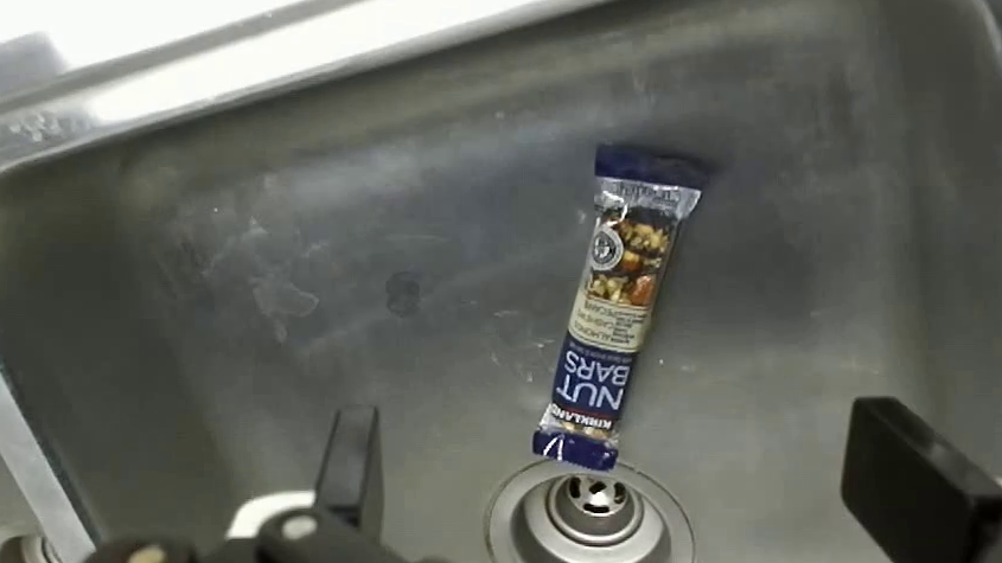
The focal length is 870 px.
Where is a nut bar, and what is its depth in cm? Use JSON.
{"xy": [650, 185], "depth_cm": 37.0}
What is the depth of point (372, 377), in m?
0.46
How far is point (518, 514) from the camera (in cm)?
48.7
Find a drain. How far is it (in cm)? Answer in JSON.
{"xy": [587, 532], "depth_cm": 48.6}
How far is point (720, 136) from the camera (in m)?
0.36
